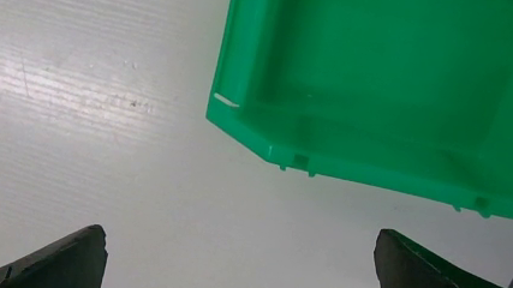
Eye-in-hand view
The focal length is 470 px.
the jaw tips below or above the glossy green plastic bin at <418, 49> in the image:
below
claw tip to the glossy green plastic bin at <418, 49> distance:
7.4 in
